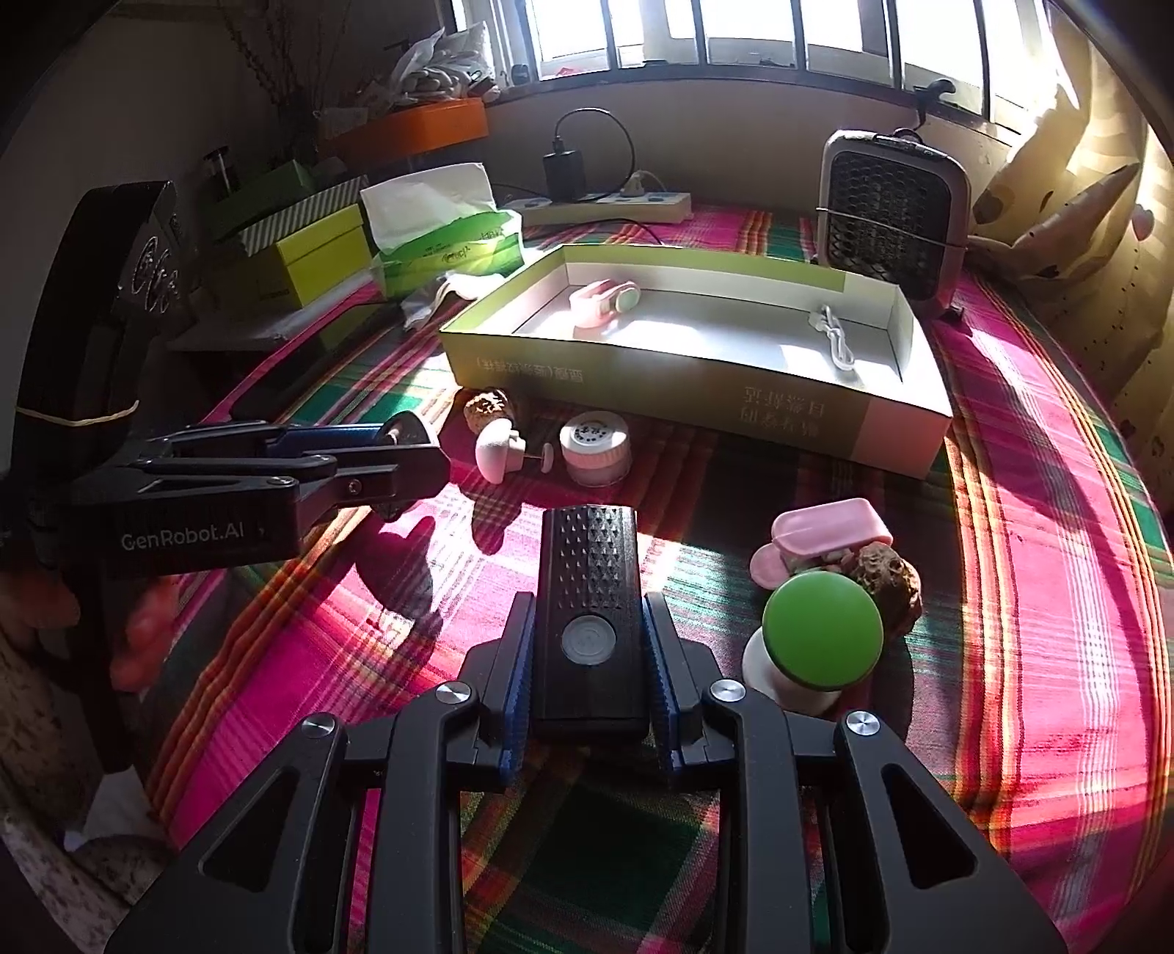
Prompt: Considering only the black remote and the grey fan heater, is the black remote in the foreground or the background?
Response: the foreground

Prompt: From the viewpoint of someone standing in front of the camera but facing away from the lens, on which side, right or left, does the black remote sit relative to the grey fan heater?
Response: left

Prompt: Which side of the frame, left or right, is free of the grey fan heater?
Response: left

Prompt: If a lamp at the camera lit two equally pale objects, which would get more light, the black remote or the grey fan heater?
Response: the black remote

